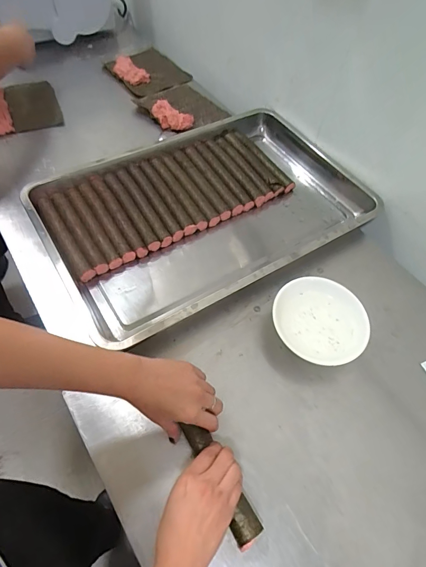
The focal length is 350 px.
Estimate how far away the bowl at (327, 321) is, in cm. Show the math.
Endpoints: (273, 321), (369, 321)
Physical span ≈ 15.0 cm
Span in pixels = 369 − 273 = 96 px
Depth = focal length × physical span / span in pixels = 350 × 15.0 / 96 = 54.7 cm
